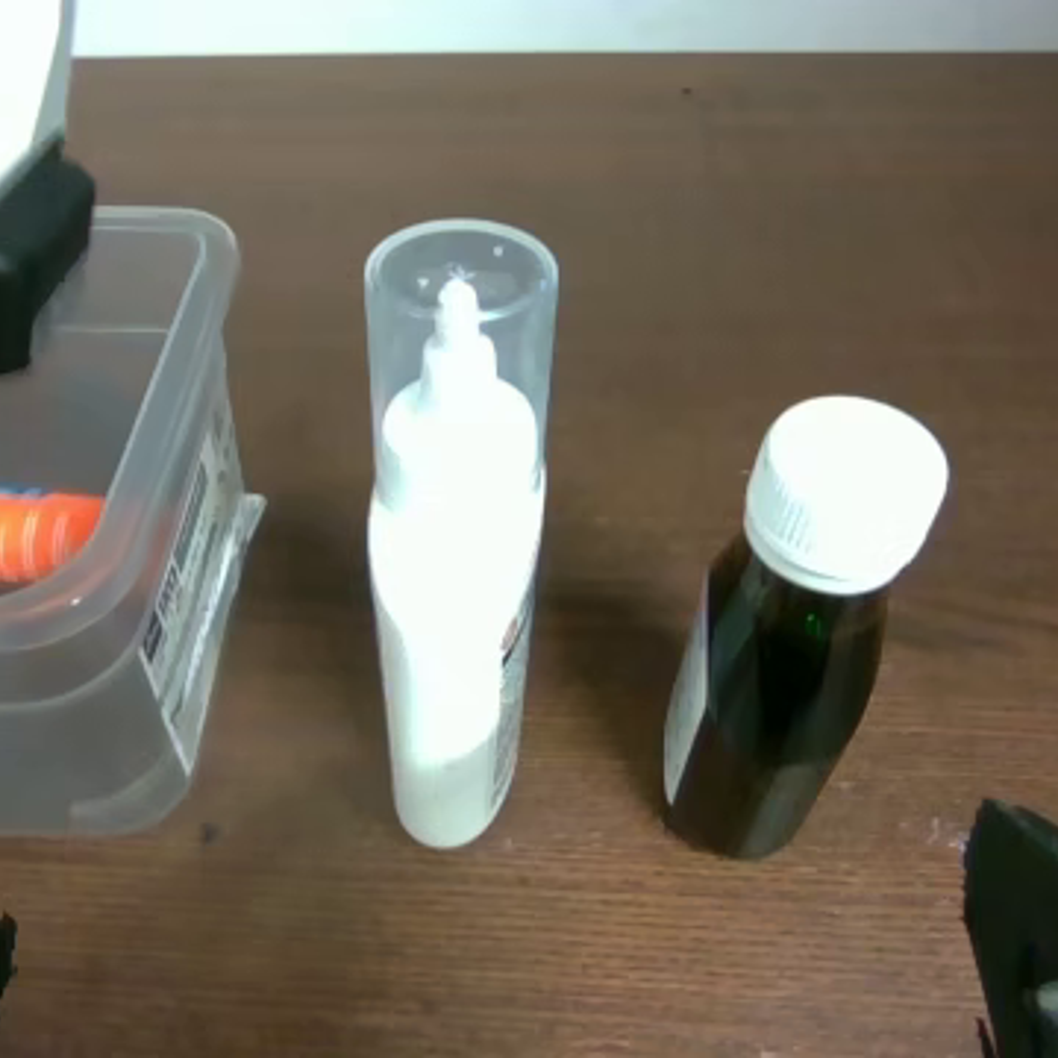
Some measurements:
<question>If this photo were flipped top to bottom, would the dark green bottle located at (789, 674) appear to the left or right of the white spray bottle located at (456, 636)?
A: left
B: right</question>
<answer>B</answer>
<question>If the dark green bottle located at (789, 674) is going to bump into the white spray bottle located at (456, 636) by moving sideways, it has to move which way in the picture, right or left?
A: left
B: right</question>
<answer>A</answer>
